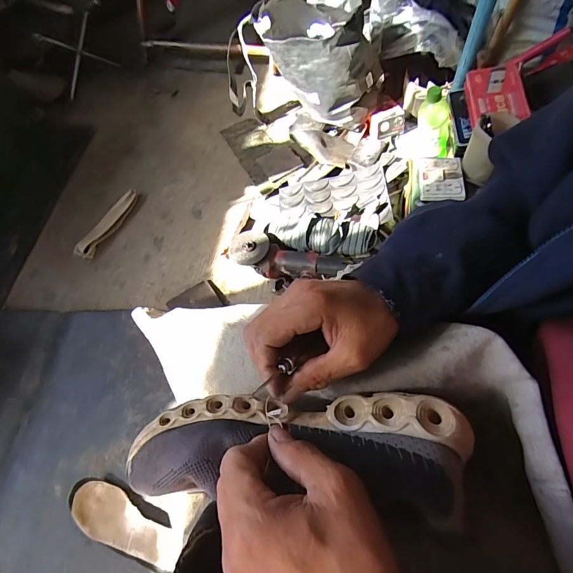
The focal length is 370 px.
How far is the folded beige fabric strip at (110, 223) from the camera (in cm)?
98.2
